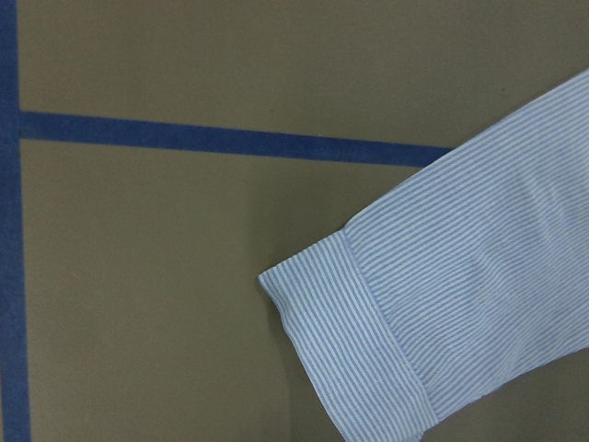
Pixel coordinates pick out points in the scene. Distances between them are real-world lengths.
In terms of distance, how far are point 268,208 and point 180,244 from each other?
3.9 centimetres

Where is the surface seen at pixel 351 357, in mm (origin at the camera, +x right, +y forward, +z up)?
(26, 200, -63)

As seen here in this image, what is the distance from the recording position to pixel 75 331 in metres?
0.171

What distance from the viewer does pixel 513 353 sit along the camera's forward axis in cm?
22.7

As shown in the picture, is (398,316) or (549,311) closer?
(398,316)

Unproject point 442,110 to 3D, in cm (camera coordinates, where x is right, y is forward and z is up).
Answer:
(6.6, 19.3, 5.1)

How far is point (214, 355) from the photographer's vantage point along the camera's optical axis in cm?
18.9

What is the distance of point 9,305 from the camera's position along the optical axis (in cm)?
16.3

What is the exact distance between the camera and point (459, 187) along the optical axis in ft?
0.656

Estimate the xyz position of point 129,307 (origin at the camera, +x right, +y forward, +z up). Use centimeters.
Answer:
(-6.8, 17.5, -3.4)

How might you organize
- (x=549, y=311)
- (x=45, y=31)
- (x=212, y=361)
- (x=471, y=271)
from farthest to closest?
(x=549, y=311)
(x=471, y=271)
(x=212, y=361)
(x=45, y=31)

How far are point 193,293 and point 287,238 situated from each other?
4.6cm

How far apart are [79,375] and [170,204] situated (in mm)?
80

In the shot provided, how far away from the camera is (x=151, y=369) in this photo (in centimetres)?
18.3

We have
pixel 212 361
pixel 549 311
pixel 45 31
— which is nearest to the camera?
pixel 45 31

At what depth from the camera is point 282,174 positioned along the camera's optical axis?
7.09 inches

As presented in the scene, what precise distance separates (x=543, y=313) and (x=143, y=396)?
20.5 cm

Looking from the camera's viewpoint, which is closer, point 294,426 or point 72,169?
point 72,169

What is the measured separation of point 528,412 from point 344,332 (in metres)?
0.132

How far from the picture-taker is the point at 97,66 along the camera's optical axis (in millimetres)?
155

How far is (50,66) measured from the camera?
15.1 centimetres

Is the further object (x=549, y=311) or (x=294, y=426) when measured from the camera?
(x=549, y=311)

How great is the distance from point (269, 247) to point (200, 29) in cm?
9.0
